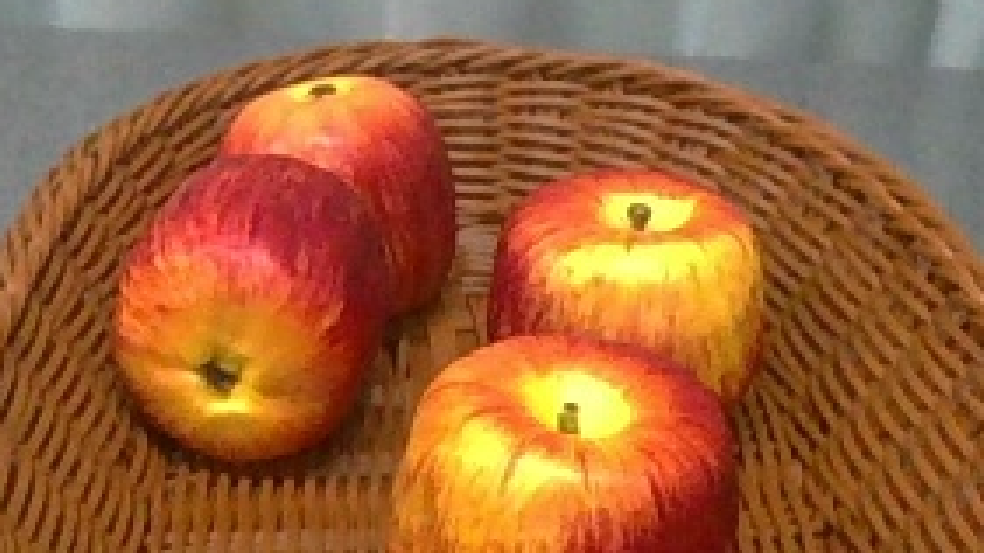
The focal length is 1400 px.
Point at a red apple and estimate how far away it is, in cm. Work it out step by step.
Position in the image: (365, 131)
Edge pixels: (282, 89), (452, 245)
Apparent size = √((452 - 282)² + (245 - 89)²) = 231 px
True size ≈ 6.6 cm
Distance from the camera = focal length · true size / apparent size = 1400 · 6.6 / 231 = 40.0 cm
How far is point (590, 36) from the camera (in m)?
0.701
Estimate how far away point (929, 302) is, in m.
0.338
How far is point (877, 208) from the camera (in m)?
0.373
